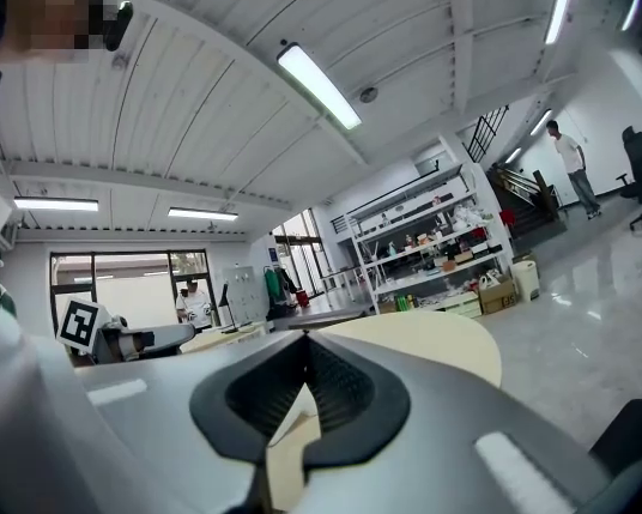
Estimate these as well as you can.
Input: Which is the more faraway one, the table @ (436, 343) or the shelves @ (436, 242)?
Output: shelves
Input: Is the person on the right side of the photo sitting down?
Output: No, the person is upright.
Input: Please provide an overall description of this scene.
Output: The photo shows a spacious, brightly lit indoor workspace with a white ceiling, a glossy floor and large windows, seen from just behind a gripper. A shelving unit filled with assorted items stands beyond a rounded tabletop, and a staircase is visible to the right. People can be seen in the background on both sides of the room.
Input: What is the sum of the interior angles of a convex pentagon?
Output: The interior angles of a convex pentagon sum to 540 degrees.
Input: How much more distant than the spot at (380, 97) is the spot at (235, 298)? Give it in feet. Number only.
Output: 6.6
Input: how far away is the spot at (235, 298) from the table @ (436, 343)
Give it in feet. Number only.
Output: 12.8
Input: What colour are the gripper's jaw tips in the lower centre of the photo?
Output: Black.
